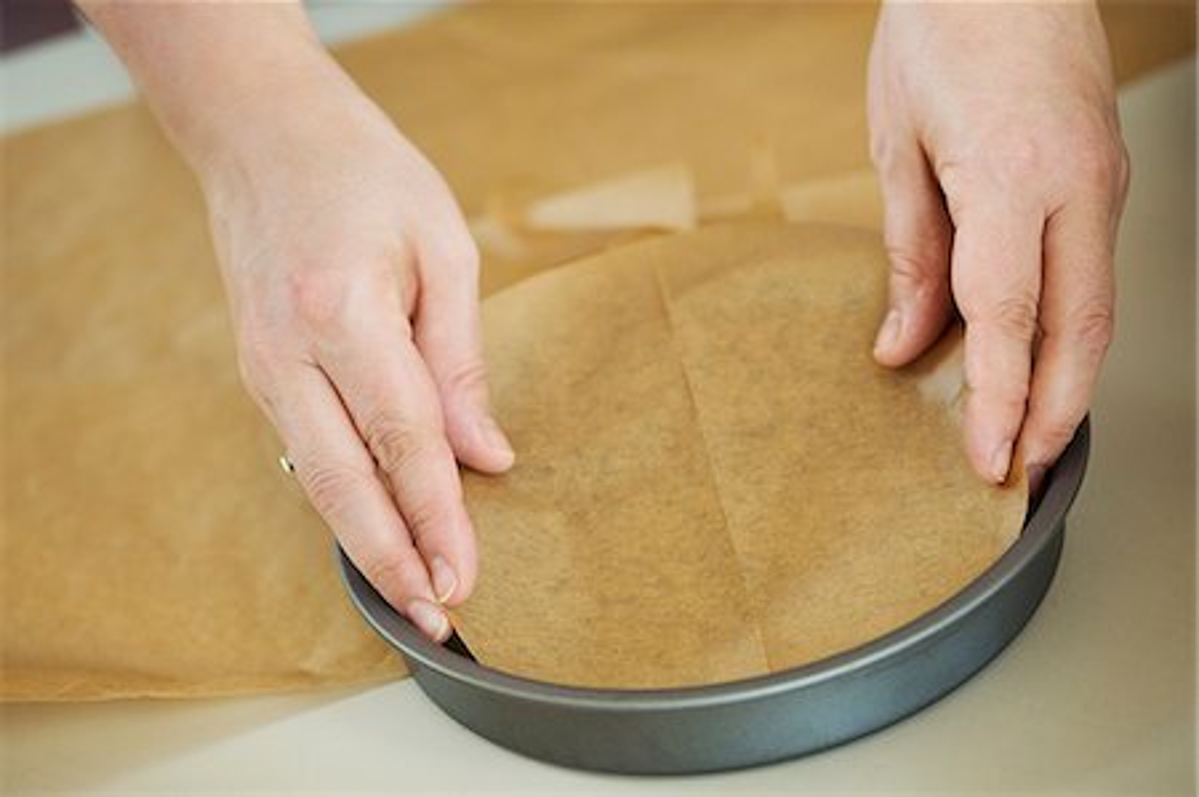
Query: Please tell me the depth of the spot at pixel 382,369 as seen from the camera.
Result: 33.3 in.
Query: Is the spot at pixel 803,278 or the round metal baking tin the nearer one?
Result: The round metal baking tin.
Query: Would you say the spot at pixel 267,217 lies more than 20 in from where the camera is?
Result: Yes.
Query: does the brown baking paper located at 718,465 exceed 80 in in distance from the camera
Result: No.
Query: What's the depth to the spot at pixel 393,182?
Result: 34.8 in.
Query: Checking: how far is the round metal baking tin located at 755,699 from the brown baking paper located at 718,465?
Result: 4.6 in.
